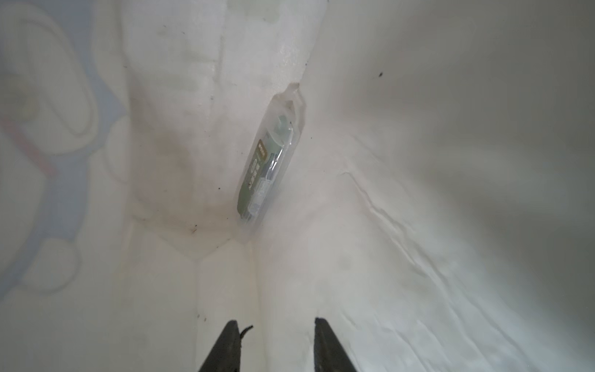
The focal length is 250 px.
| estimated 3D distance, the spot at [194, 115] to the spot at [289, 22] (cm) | 9.9 |
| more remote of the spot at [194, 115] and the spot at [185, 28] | spot at [194, 115] |
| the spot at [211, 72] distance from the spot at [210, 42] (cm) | 1.9 |
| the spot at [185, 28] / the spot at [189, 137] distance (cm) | 7.7 |
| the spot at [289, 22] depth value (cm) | 17.5 |
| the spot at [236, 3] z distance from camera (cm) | 16.2 |
